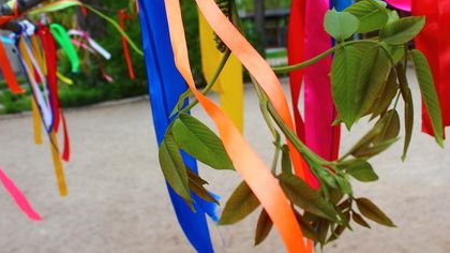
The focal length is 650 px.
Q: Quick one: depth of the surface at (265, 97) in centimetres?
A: 57.0 cm
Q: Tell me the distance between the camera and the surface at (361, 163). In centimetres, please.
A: 53.8 cm
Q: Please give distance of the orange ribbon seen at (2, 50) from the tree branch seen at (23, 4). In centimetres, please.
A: 11.5 cm
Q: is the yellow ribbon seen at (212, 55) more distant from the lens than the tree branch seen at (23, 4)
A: no
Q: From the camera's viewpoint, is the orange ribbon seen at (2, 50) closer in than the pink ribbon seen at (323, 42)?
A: no
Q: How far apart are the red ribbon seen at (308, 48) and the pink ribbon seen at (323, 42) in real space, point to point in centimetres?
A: 2.2 cm
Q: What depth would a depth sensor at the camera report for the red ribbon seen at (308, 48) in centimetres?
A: 85.6 cm
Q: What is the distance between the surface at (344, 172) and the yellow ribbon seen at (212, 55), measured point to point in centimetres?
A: 51.5 cm
